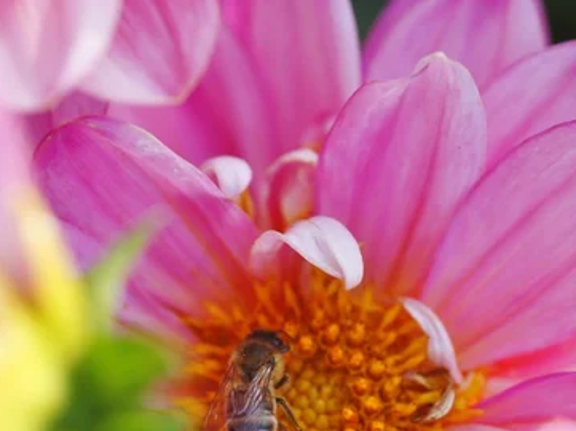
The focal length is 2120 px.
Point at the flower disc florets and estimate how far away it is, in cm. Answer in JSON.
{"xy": [331, 403], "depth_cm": 20.1}
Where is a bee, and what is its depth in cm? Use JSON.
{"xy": [252, 399], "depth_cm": 18.3}
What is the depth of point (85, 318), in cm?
13.9
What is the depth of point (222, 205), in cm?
18.2
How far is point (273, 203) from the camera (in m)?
0.194
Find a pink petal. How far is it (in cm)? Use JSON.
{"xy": [404, 166], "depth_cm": 18.3}
